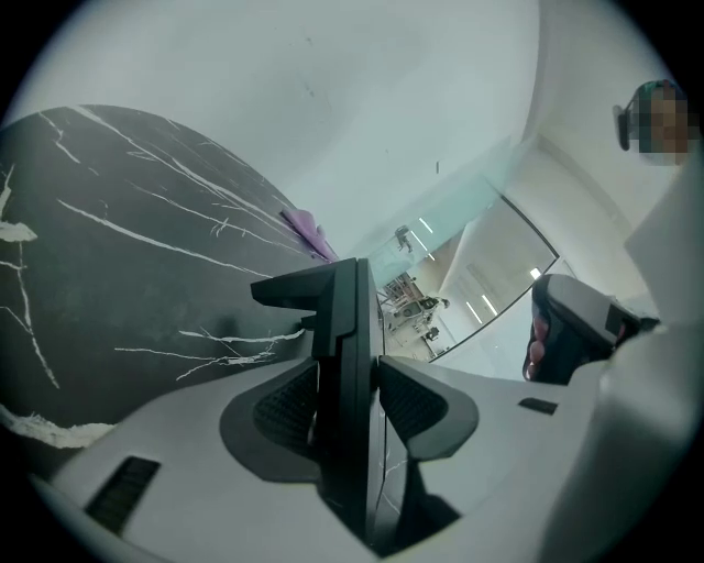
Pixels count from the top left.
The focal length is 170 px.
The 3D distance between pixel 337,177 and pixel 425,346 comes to 351.8 cm.
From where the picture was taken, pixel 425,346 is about 316.8 cm away.
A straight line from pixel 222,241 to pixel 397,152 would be 76.3 cm long.
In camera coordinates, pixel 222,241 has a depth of 16.9 cm.
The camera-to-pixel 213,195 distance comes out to 19.4 cm.
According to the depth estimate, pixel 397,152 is 60.8 cm from the camera.
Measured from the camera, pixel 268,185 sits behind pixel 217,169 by 21.3 cm.
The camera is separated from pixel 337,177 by 60.0 cm.
